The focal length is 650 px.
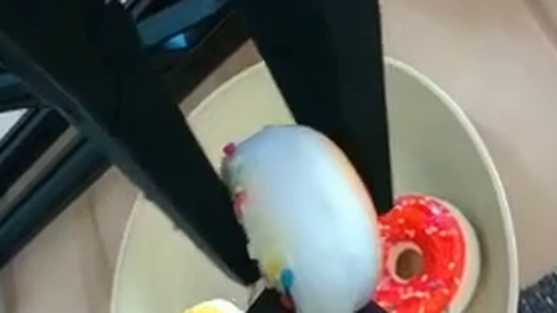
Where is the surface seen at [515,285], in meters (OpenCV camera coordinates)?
(0.071, 0.039, 0.195)

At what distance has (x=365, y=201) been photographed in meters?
0.11

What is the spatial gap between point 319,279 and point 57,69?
4.8 cm

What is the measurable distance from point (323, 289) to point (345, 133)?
3.4cm

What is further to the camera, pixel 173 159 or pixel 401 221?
pixel 401 221

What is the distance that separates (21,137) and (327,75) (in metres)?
0.35

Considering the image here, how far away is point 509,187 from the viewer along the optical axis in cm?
23.0

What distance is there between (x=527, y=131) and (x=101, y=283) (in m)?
0.24

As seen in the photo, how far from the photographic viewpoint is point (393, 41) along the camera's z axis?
0.921ft

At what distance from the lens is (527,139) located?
0.23 m

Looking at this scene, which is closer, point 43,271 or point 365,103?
point 365,103

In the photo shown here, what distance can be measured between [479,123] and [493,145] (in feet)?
0.04

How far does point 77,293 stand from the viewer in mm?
378

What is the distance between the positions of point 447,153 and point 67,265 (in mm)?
256

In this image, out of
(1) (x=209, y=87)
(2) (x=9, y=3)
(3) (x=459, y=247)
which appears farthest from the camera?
(1) (x=209, y=87)

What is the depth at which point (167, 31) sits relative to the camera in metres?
0.33

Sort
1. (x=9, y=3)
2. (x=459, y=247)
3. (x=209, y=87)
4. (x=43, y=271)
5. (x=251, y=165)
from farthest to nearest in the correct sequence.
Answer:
1. (x=43, y=271)
2. (x=209, y=87)
3. (x=459, y=247)
4. (x=251, y=165)
5. (x=9, y=3)

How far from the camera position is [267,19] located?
0.417ft

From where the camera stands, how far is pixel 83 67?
0.10 meters

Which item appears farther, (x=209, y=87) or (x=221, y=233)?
(x=209, y=87)

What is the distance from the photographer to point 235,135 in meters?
0.30

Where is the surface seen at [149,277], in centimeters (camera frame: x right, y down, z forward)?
(-6.3, 5.9, 31.2)

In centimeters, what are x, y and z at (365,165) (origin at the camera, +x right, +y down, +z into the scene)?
(1.6, 0.2, 12.1)
